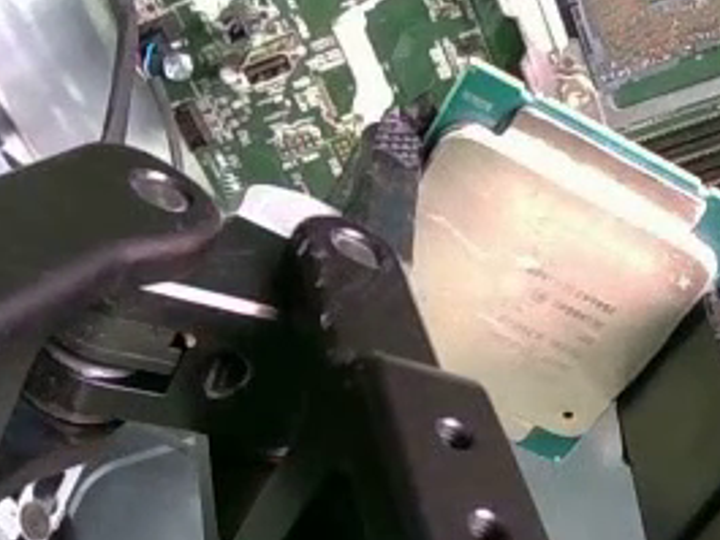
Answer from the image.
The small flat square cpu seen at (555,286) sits fifteen centimetres from the camera.
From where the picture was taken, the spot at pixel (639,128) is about twenty-nine centimetres away.
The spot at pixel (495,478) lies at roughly nine centimetres from the camera.
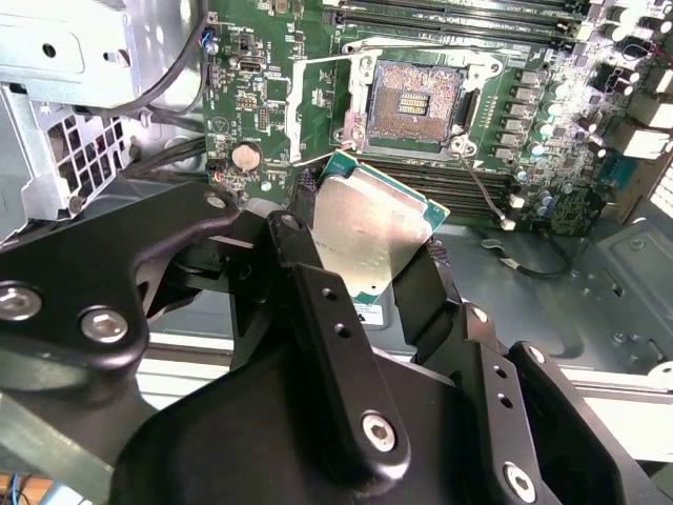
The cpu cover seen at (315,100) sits twenty-eight centimetres from the camera.
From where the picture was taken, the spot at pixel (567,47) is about twenty-five centimetres away.
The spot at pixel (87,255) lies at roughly seven centimetres from the camera.
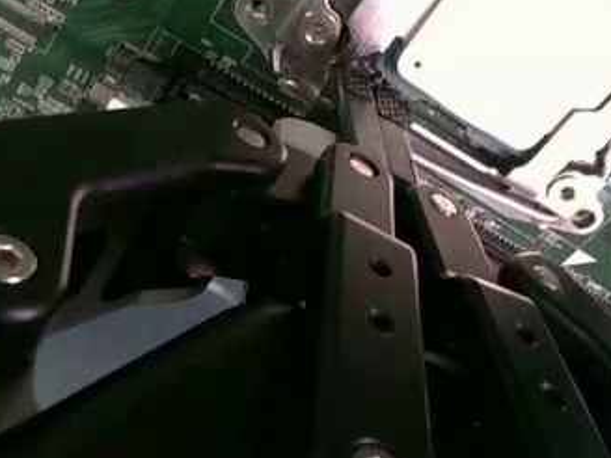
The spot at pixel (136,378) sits seven centimetres from the camera.
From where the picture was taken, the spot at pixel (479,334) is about ten centimetres away.
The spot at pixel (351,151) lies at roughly twelve centimetres from the camera.
